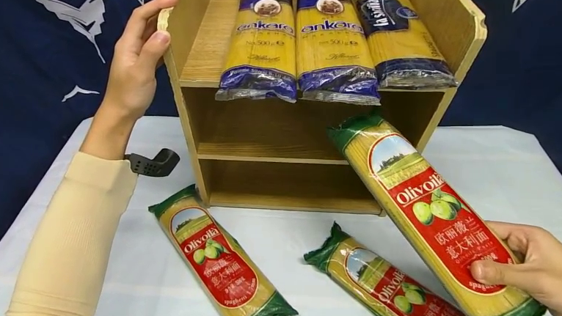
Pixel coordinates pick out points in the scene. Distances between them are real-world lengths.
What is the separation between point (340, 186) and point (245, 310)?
0.933 ft

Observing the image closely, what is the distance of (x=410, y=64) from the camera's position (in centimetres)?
36.6

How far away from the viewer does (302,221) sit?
24.45 inches

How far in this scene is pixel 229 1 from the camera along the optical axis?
20.70 inches

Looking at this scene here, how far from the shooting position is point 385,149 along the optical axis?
1.316 feet

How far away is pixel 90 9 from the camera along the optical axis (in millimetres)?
558

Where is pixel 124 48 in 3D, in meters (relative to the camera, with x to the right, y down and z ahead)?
(-0.165, -0.128, 0.345)

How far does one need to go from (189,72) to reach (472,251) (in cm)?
37.3

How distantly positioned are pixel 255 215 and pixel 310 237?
103 mm

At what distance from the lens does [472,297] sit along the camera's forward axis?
373mm

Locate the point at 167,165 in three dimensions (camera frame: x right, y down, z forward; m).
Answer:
(-0.135, 0.009, 0.406)

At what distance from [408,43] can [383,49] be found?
2.9 centimetres

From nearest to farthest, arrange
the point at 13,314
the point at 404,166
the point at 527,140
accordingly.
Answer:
1. the point at 13,314
2. the point at 404,166
3. the point at 527,140

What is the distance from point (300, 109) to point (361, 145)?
0.679 ft

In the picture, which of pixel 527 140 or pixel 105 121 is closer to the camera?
pixel 105 121

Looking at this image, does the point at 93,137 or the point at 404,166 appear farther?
the point at 404,166

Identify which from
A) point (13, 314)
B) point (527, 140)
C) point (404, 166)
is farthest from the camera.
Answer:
point (527, 140)

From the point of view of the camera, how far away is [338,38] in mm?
404

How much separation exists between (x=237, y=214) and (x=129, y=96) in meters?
0.345

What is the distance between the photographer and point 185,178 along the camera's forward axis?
0.675m

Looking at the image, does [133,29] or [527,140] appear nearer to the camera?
[133,29]

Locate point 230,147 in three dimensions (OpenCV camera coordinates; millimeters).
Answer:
(-75, -18, 517)

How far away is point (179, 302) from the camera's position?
523mm
